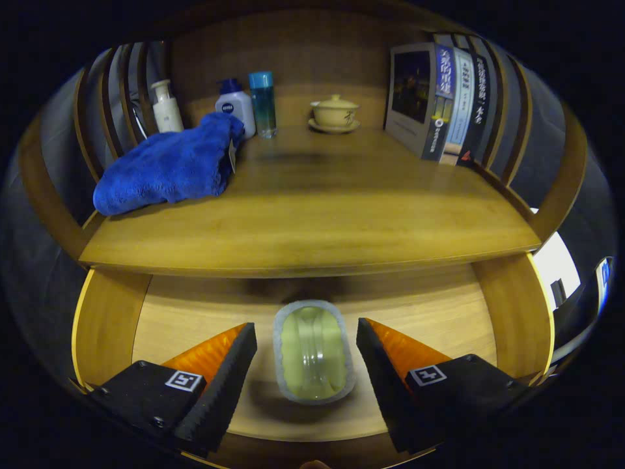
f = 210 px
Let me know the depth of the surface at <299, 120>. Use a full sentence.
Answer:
The surface at <299, 120> lies at roughly 14.8 in from the camera.
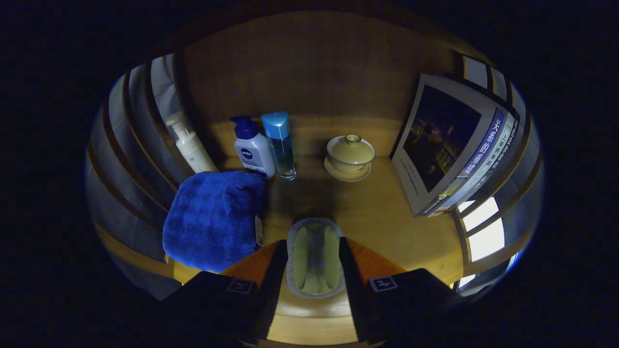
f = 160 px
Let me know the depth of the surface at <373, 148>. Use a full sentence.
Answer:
The surface at <373, 148> lies at roughly 10.6 in from the camera.
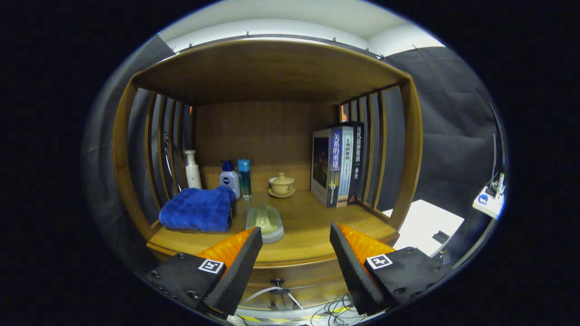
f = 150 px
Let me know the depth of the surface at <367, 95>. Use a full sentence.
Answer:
The surface at <367, 95> lies at roughly 13.3 in from the camera.
